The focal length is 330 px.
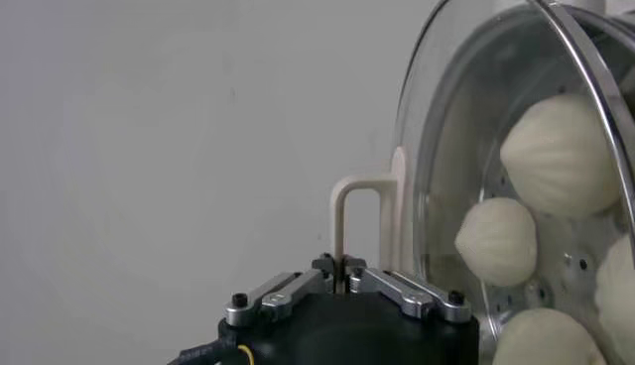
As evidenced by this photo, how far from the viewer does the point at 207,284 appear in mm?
547

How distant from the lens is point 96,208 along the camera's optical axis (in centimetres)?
55.4

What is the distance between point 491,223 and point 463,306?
0.510 feet

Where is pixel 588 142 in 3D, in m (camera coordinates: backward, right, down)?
(-0.181, 0.152, -0.025)

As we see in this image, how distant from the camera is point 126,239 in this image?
553 mm

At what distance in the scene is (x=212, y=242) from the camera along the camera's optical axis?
540 mm

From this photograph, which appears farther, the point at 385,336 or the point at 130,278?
the point at 130,278

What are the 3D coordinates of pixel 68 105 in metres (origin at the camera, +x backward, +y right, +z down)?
(-0.549, -0.422, -0.139)

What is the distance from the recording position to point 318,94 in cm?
51.1

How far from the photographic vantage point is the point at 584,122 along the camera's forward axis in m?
0.18

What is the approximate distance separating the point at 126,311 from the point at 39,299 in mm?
158

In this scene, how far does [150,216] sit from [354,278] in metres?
0.45

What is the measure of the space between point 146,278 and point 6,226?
263 millimetres

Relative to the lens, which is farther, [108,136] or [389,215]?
[108,136]

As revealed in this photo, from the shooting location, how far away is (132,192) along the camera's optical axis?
54.9cm

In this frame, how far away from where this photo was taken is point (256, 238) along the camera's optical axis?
538 millimetres

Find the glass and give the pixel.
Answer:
(466, 149)

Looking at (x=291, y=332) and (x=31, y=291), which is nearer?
(x=291, y=332)
